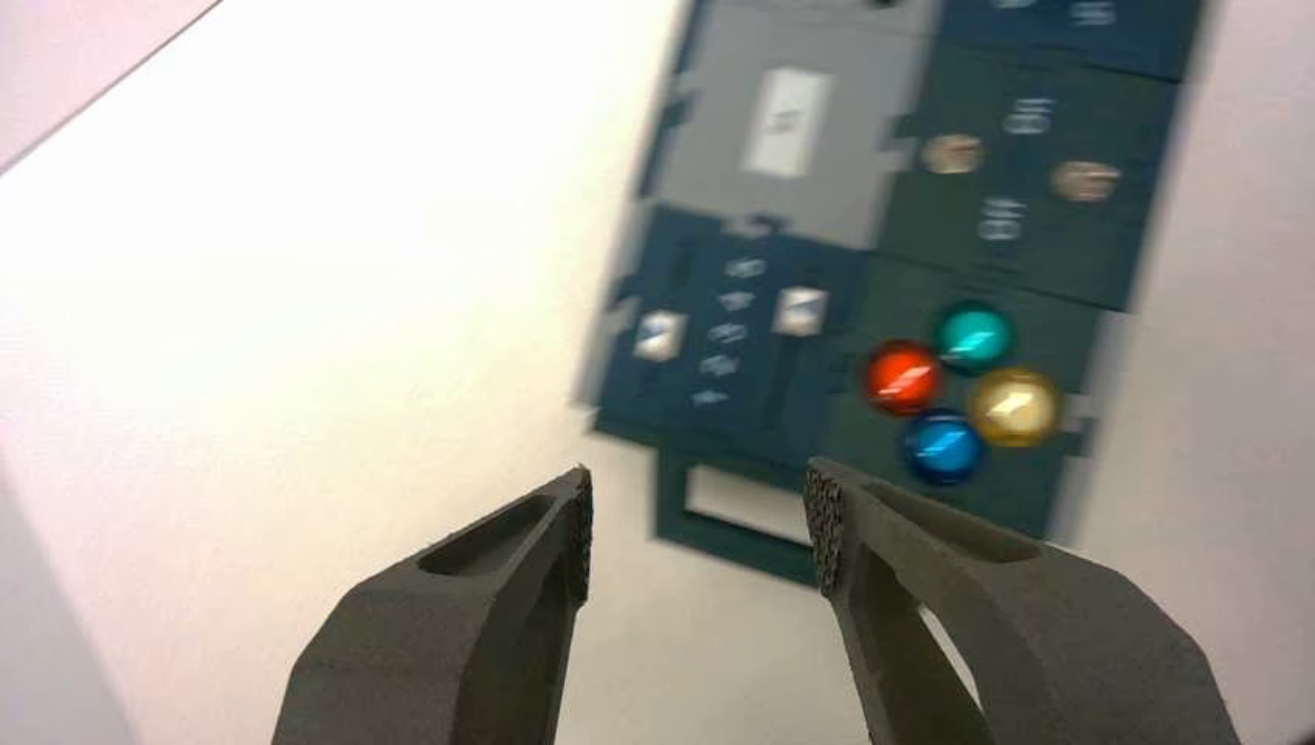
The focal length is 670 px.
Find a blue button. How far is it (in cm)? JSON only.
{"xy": [943, 441], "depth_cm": 26.9}
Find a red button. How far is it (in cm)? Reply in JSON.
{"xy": [901, 368], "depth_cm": 27.4}
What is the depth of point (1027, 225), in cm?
27.8
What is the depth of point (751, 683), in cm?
36.6
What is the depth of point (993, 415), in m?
0.269
